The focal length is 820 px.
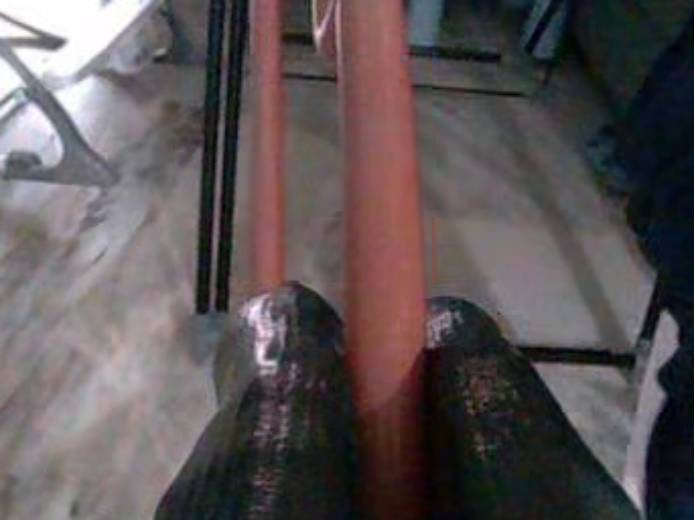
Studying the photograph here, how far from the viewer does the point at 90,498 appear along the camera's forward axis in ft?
2.679

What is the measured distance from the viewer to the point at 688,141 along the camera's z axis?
1.448ft

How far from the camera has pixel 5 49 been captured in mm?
1023

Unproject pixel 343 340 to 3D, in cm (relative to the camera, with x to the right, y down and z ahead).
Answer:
(0.0, 0.8, 7.9)

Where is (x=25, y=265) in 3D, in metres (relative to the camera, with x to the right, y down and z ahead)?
(-0.414, 0.007, 1.034)

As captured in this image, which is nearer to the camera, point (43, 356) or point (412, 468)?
point (412, 468)

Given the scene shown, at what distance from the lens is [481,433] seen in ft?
0.219

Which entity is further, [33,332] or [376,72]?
[33,332]

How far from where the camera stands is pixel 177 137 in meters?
1.282

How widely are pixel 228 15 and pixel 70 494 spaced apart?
20.13 inches

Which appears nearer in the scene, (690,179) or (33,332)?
(690,179)

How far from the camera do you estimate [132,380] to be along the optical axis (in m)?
0.930

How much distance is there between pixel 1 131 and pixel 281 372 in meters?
1.266

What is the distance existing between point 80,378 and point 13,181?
1.228ft

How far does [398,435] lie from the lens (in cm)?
7.4

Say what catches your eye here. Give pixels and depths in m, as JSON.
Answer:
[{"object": "red bar", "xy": [380, 70], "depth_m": 0.089}]

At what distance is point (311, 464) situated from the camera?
62 mm
